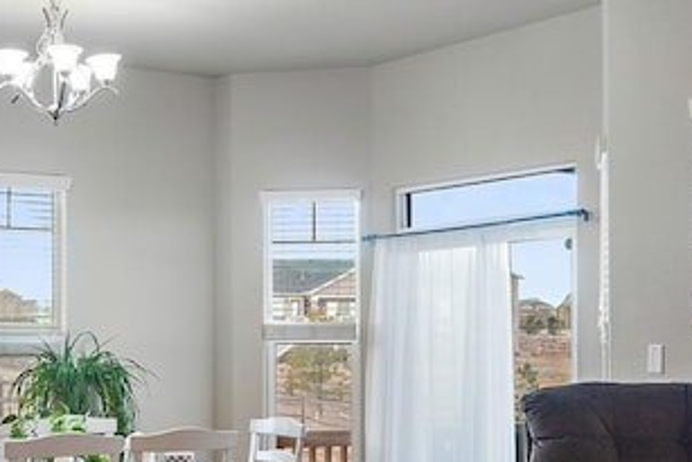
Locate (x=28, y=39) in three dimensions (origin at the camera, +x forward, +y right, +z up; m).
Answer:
(7.38, -1.71, 1.03)

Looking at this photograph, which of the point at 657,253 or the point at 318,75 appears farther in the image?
the point at 318,75

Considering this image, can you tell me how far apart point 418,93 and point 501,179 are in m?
0.79

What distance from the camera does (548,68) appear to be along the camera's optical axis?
7167mm

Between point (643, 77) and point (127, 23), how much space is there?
2705 millimetres

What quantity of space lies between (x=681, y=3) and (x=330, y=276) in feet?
10.4

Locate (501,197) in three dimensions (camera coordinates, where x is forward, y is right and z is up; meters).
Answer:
(7.49, 0.83, 0.18)

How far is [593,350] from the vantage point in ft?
22.4

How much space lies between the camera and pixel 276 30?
7.27 m

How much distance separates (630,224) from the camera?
5787 millimetres

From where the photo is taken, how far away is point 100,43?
24.7 feet

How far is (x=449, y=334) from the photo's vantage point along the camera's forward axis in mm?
7547

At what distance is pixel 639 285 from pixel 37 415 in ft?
11.1

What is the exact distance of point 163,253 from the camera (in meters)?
8.22

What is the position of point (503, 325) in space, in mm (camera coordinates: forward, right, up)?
(7270, 824, -498)

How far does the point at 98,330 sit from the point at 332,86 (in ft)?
6.55

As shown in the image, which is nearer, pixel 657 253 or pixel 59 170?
pixel 657 253

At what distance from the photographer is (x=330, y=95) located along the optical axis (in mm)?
8235

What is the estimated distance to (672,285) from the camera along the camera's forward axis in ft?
18.3

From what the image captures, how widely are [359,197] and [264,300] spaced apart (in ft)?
2.76

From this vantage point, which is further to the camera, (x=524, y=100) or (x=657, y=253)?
(x=524, y=100)
